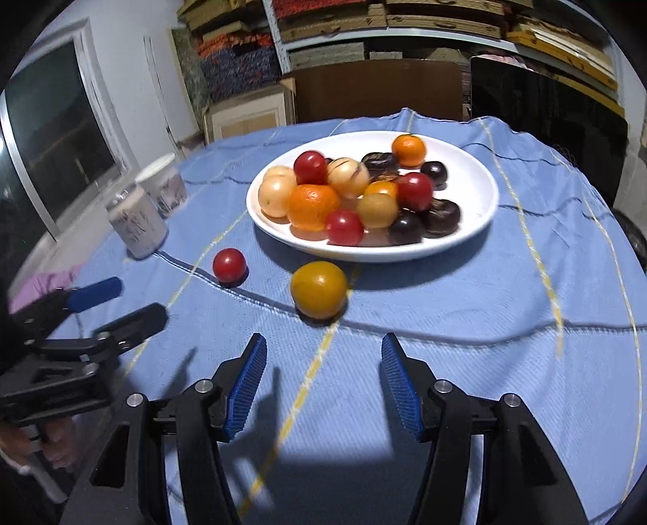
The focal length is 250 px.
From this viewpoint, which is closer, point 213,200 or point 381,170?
point 381,170

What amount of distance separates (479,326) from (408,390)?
0.10 metres

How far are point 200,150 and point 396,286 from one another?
0.65 meters

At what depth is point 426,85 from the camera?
813 millimetres

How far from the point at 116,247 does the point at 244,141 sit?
0.39m

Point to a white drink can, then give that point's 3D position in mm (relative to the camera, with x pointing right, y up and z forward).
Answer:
[138, 226], at (-233, 61, 242)

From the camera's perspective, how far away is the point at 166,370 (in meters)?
0.16

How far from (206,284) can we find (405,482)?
0.22 meters

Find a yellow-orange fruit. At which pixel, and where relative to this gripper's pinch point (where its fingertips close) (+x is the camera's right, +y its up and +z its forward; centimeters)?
(318,289), offset (-0.5, 2.8, 1.9)

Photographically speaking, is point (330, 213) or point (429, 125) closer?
point (330, 213)

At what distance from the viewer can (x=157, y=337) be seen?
0.18 meters

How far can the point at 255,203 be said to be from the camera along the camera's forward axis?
0.23m

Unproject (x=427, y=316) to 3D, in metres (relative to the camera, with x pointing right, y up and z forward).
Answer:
(0.068, -0.028, 0.155)

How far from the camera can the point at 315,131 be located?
1.483ft

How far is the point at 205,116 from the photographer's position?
1.19m

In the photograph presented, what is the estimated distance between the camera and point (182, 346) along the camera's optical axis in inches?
6.76

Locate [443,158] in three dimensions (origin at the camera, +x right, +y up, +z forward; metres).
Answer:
(0.148, 0.146, 0.260)

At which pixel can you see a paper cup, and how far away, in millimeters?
(164, 190), 296 millimeters

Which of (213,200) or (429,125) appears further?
(429,125)

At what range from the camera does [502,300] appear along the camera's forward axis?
0.15 meters

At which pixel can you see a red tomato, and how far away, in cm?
[229,265], 19.1 cm

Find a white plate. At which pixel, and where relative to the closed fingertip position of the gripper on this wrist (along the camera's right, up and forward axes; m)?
(477, 178), offset (0.160, 0.139, 0.083)
